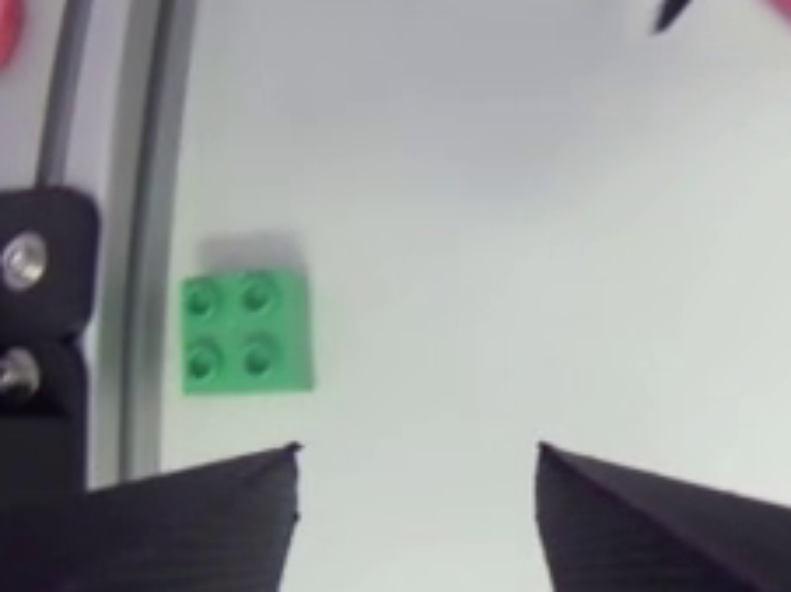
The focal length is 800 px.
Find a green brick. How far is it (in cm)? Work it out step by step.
Pixel: (243, 310)
Opposite edges: (184, 336), (310, 329)
Span in pixels = sqrt((310 - 184)^2 + (336 - 329)^2) = 126 px
Real span: about 3.4 cm
Depth = focal length * real span / span in pixels = 800 * 3.4 / 126 = 21.6 cm
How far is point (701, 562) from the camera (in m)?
0.070
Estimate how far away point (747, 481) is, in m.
0.193
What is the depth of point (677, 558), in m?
0.076
